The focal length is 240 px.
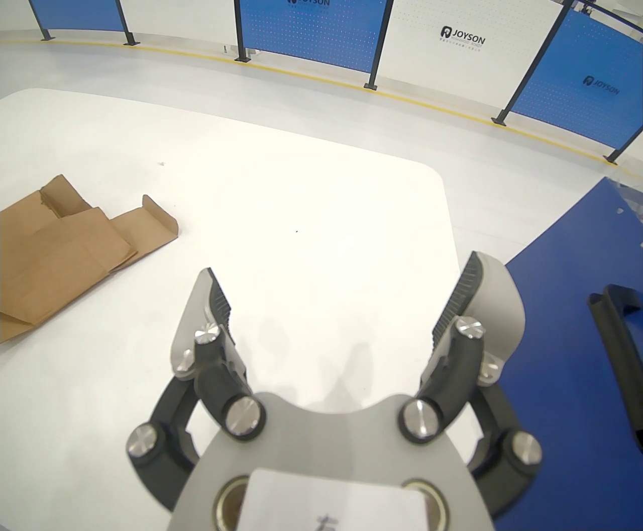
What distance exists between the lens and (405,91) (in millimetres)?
2595

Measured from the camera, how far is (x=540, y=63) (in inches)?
80.81

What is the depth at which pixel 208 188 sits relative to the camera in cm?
35.6

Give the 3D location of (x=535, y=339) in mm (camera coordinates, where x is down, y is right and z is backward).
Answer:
(99, 237, -265)

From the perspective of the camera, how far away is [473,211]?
1.577m

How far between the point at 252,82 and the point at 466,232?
2.436 m

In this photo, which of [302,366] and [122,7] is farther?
[122,7]

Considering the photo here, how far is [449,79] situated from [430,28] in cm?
49.7

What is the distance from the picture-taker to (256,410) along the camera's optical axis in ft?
0.185

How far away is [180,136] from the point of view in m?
0.429

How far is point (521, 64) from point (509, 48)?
18.9 cm

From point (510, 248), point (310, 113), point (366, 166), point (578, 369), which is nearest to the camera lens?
point (578, 369)

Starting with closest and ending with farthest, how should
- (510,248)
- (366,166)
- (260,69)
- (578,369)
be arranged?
(578,369), (366,166), (510,248), (260,69)

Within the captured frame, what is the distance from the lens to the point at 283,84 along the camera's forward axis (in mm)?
2414

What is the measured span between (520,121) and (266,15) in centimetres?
286.2

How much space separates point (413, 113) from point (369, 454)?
9.463 ft

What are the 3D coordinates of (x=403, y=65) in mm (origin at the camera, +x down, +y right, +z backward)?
(-1930, 791, -2433)

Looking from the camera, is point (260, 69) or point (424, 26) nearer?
point (424, 26)

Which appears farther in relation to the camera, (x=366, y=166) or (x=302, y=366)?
(x=366, y=166)

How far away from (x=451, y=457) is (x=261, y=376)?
7.88 inches

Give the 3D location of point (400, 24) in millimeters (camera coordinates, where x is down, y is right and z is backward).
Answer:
(-2164, 697, -2195)

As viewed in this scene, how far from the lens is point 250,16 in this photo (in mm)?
2370

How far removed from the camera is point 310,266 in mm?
297
